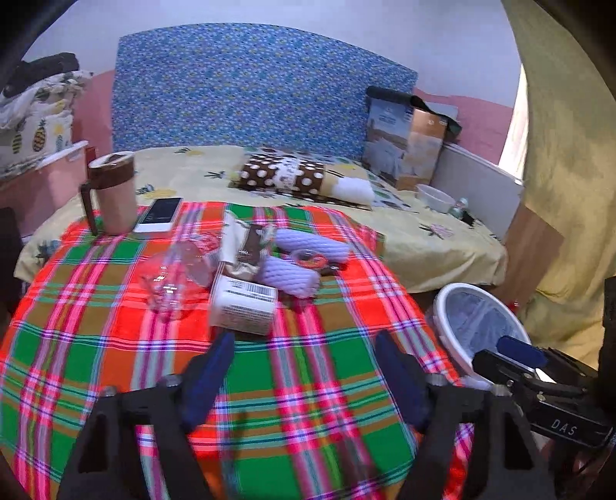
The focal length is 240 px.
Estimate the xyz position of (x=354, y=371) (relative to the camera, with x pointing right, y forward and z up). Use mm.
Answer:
(50, 222, -103)

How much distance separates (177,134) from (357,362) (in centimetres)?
144.6

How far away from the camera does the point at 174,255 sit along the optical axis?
0.30 m

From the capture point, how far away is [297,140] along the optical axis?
1.30 m

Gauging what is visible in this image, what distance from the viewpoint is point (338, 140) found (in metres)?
1.36

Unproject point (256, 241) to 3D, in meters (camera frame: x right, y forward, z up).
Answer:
(-0.055, 0.261, 0.032)

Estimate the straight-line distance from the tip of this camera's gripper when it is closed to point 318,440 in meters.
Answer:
0.11

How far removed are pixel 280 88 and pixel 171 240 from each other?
123.0cm

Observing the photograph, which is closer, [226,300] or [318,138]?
[226,300]

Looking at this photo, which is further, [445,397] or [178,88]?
[178,88]

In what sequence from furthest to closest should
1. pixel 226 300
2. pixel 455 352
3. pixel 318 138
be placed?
pixel 318 138
pixel 455 352
pixel 226 300

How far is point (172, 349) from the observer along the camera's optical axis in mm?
197

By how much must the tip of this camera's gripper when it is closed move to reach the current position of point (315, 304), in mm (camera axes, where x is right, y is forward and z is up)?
(13, 156, -7)

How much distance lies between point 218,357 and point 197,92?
1442 millimetres

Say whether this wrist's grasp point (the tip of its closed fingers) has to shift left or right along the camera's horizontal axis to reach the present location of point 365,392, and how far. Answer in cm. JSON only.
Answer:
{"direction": "right", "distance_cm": 5.8}

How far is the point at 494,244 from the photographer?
0.83 m

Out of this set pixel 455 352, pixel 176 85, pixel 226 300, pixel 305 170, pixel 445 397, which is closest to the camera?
pixel 445 397

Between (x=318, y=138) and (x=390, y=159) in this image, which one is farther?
(x=318, y=138)

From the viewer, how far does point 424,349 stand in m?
0.26

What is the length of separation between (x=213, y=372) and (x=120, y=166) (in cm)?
37.1

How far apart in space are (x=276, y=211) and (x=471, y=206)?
1.17 meters

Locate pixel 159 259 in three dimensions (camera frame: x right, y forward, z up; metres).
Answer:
(-0.207, 0.290, 0.014)

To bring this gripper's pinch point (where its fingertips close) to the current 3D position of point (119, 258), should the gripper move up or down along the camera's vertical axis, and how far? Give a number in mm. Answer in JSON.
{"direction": "up", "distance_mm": 51}

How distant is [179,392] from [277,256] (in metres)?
0.29

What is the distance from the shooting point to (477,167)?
0.95m

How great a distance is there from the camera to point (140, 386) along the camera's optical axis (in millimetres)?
156

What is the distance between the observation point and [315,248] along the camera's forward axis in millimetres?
340
